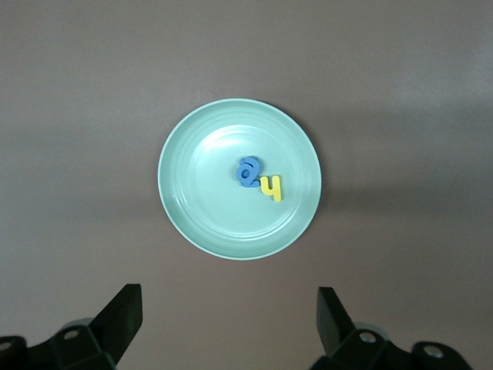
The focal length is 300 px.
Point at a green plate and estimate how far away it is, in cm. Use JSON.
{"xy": [233, 221], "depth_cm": 39.2}
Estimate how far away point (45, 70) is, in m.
0.384
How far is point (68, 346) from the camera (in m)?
0.102
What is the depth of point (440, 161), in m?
0.351
